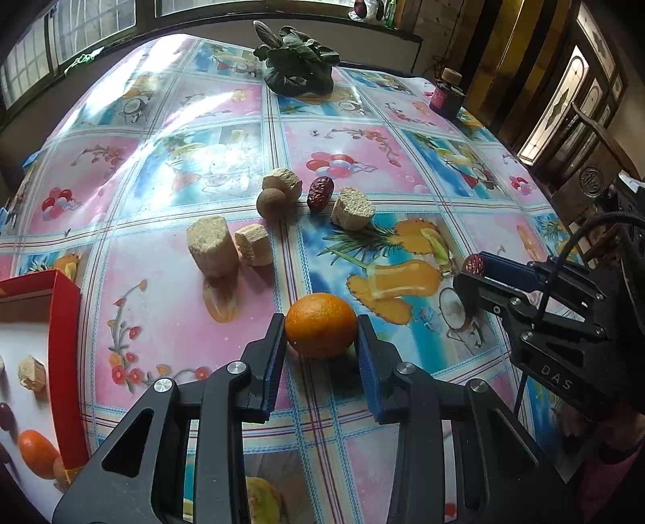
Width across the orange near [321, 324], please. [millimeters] 32 millimeters
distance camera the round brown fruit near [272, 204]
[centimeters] 15.8 centimeters
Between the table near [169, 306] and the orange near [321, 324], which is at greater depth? the table
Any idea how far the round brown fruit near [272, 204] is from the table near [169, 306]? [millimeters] 93 millimeters
